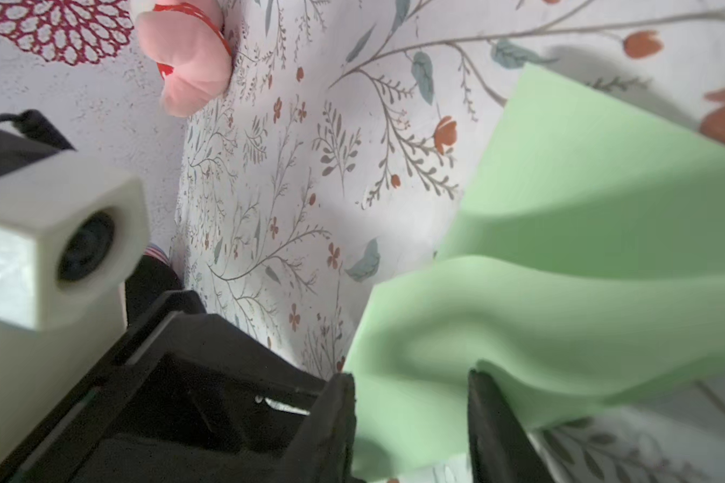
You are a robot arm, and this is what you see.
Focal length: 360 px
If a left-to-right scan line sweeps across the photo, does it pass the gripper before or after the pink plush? After
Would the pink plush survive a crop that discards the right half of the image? Yes
